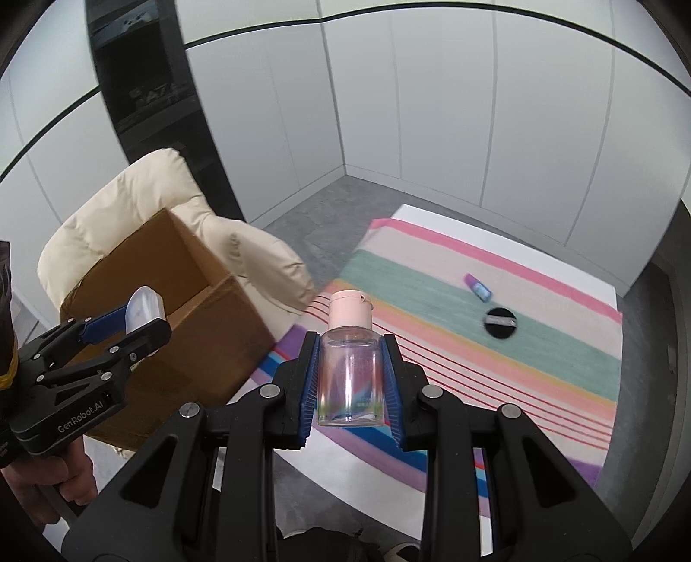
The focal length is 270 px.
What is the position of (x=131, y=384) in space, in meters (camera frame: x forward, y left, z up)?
(0.193, 0.226, -0.119)

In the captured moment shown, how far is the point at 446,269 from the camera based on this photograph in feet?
1.474

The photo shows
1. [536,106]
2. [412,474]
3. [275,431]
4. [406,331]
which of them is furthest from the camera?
[536,106]

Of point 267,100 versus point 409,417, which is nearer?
point 409,417

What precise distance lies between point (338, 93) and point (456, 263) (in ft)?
4.266

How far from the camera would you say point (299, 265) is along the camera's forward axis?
44.5 centimetres

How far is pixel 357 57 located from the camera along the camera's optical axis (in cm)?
101.1

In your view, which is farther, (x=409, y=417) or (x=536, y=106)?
(x=536, y=106)

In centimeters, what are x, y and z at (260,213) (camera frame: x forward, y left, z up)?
(133.9, 45.5, 31.1)

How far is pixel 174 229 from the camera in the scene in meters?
0.423

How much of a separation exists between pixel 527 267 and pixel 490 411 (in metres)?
0.466

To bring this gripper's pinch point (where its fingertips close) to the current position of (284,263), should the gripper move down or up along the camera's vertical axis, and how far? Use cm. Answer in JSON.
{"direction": "up", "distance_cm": 5.2}

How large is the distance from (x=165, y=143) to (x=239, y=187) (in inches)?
17.59

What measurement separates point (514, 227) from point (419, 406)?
4.251ft

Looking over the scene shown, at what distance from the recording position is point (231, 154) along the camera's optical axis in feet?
3.441

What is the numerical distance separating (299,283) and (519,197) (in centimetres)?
105.0

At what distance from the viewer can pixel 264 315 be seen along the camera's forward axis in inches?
19.26

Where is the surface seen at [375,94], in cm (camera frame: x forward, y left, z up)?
(112.0, -14.4, 89.9)

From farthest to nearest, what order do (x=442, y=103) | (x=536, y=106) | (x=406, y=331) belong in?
(x=442, y=103)
(x=536, y=106)
(x=406, y=331)

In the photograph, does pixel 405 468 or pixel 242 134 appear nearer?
pixel 405 468

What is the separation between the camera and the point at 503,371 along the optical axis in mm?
310

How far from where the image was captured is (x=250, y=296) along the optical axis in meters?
0.524

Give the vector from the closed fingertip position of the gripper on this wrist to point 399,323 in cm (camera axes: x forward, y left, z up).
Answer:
(26.1, -7.8, -4.0)

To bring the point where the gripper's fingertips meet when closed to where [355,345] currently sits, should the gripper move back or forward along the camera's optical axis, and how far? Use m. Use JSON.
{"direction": "back", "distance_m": 0.022}

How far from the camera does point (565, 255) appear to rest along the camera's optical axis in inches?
36.53

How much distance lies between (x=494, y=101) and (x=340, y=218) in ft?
3.082

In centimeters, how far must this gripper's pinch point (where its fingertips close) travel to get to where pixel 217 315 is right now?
20.4
